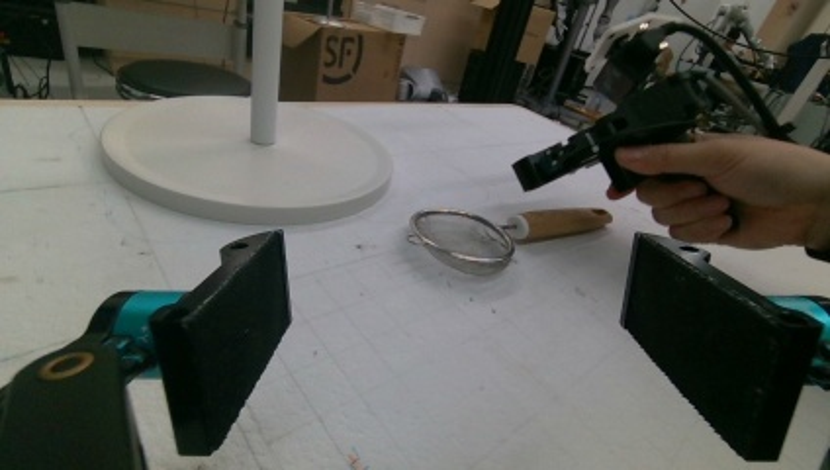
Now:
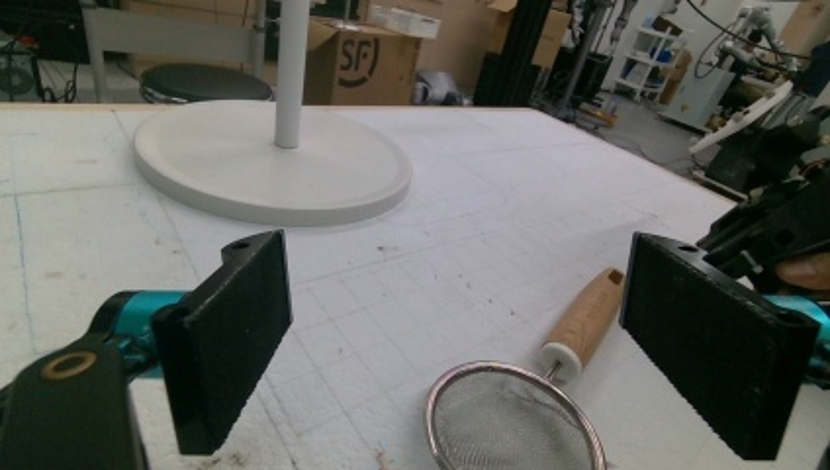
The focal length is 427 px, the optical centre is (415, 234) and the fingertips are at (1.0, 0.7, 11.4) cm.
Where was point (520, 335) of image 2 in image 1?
[501, 333]
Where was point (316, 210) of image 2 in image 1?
[292, 208]
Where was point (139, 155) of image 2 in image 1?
[106, 153]
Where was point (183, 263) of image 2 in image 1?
[150, 265]
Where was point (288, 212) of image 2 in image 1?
[264, 211]
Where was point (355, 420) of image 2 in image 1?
[329, 425]
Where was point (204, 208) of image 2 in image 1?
[175, 207]
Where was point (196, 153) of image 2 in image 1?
[167, 151]
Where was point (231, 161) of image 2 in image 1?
[204, 159]
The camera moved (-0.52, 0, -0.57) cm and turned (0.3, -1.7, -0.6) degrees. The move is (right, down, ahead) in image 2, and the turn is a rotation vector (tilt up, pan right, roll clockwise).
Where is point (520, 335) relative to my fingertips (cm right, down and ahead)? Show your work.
Match in image 1: (501, 333)
Lens distortion: small
With the camera's turn undone = (501, 333) rotated by (-0.3, 1.7, 0.6) degrees = (513, 337)
Disparity in x = 513 - 520 = -7 px, too small to triangulate
Depth by eye ≈ 23.2 cm
Right of the camera = (x - centre x) · depth / focal length = (520 - 415) · 23.2 / 427 = 5.7 cm
Down from the camera = (y - centre y) · depth / focal length = (335 - 234) · 23.2 / 427 = 5.5 cm
Offset = (right, down, depth) - fingertips = (5.7, 5.5, 23.2) - (1.0, 0.7, 11.4) = (4.7, 4.8, 11.8) cm
Between the fingers? no
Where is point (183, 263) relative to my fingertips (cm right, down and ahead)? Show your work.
Match in image 1: (150, 265)
Lens distortion: small
With the camera's turn undone = (150, 265) rotated by (-0.3, 1.7, 0.6) degrees = (167, 264)
Disparity in x = 167 - 183 = -16 px
Pixels from centre = 167 - 415 = -248 px
Depth = (focal length · move right - pixels from centre · move ahead) / disparity = (427 · (-0.52) - (-248) · (-0.57)) / (-16) = (-222.04 - 141.36) / (-16) = -363.4 / (-16) = 22.7 cm
Right of the camera ≈ -12.5 cm
Down from the camera ≈ 1.5 cm
Offset = (right, down, depth) - fingertips = (-12.5, 1.5, 22.7) - (1.0, 0.7, 11.4) = (-13.5, 0.8, 11.3) cm
Between the fingers? no
